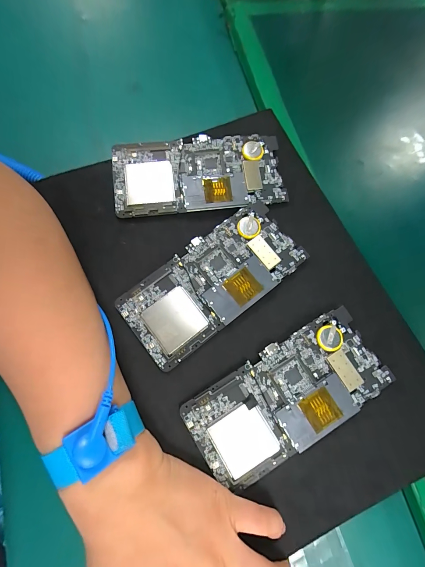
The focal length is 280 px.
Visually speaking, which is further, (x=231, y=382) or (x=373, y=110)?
(x=373, y=110)

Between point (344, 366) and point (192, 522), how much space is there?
14.9 centimetres

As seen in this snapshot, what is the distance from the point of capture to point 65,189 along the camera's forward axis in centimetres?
24.3

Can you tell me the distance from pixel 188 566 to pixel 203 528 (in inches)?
0.73

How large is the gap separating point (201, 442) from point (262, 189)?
219 mm

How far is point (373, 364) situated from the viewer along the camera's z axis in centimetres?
22.1

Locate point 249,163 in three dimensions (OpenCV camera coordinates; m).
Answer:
(0.034, -0.112, 0.259)

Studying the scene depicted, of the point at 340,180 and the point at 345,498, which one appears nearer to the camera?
the point at 345,498

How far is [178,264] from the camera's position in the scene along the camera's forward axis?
238 mm

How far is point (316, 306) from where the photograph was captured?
9.52 inches

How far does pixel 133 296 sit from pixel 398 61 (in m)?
0.650

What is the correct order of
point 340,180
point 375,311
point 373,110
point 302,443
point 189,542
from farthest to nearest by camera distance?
1. point 340,180
2. point 373,110
3. point 375,311
4. point 302,443
5. point 189,542

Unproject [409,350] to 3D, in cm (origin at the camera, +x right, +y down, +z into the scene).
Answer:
(16.4, 5.6, 23.1)

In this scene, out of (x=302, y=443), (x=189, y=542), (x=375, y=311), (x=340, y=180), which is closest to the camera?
(x=189, y=542)

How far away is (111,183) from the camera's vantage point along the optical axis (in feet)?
0.825

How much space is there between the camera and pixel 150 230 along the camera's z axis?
0.812ft

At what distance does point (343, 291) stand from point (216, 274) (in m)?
0.113

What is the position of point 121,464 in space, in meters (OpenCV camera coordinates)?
(-0.053, 0.106, 0.162)

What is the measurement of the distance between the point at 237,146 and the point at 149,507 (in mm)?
286

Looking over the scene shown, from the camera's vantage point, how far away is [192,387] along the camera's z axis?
220mm

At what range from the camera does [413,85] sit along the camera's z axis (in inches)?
22.46

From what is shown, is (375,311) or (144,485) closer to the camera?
(144,485)

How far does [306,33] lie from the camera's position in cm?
37.7
